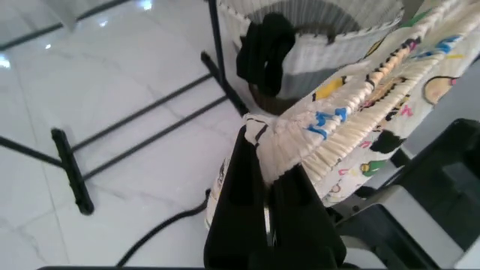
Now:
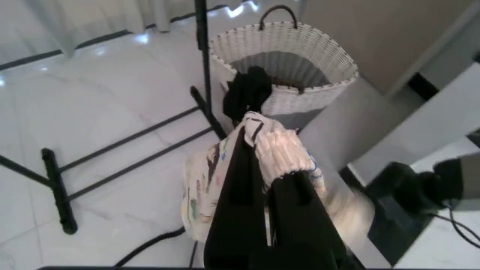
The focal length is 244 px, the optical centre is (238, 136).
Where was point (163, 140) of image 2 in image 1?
[175, 113]
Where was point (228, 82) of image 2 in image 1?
[241, 38]
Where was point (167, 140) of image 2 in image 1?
[179, 113]
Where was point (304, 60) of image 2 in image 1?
[331, 5]
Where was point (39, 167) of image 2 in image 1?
[50, 148]
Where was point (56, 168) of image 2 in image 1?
[68, 148]
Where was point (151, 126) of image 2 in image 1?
[162, 98]
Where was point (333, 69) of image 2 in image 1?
[369, 12]
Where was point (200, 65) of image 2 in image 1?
[210, 28]
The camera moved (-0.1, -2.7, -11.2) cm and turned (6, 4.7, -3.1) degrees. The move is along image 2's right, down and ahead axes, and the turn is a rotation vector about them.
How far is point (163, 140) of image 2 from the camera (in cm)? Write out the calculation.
Match in image 1: (175, 113)
Lens distortion: small
Corrected for the turn = (175, 113) rotated by (-6, -4.7, 3.1) degrees = (154, 134)
Disparity in x = 154 - 163 = -9 px, too small to triangulate
Depth by eye ≈ 114.2 cm
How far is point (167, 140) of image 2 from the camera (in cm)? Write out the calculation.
Match in image 1: (179, 113)
Lens distortion: small
Corrected for the turn = (179, 113) rotated by (-6, -4.7, 3.1) degrees = (158, 135)
Disparity in x = 158 - 167 = -9 px, too small to triangulate
Depth by eye ≈ 114.4 cm
